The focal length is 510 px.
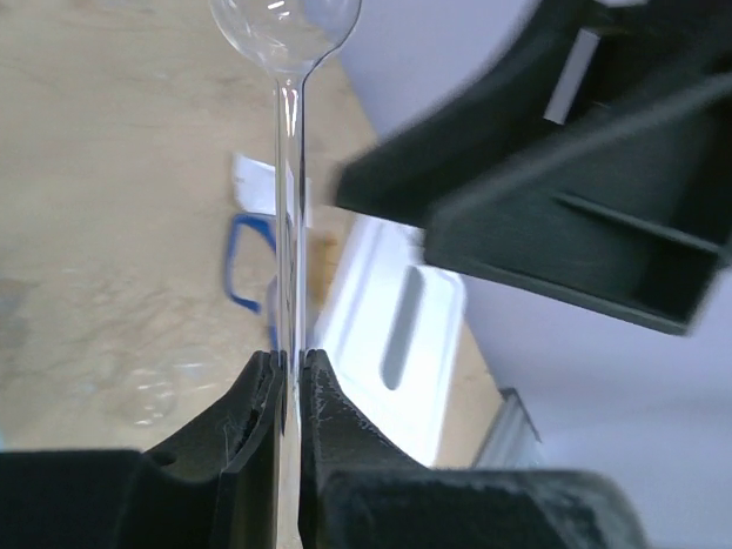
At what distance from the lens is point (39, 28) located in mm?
366

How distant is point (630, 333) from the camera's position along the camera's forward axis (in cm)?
66.0

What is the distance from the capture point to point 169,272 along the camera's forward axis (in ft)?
1.314

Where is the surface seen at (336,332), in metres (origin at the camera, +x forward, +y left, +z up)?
(0.513, 0.031, -0.058)

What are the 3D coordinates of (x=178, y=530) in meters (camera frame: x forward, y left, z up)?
(0.041, 0.016, -0.021)

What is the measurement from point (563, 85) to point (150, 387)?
13.37 inches

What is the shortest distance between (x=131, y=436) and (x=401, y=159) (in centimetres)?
29.9

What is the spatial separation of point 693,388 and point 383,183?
64.8cm

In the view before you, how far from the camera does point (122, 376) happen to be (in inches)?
13.81

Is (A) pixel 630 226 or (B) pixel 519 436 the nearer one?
(A) pixel 630 226

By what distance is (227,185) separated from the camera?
47.0cm

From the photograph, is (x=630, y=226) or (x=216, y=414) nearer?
(x=216, y=414)

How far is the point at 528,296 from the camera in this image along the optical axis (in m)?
0.710

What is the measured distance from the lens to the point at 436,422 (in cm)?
60.3

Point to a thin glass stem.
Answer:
(289, 225)

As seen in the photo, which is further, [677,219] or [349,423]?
[677,219]

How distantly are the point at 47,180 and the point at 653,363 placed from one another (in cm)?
69.0

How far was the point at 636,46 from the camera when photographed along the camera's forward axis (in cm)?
14.0
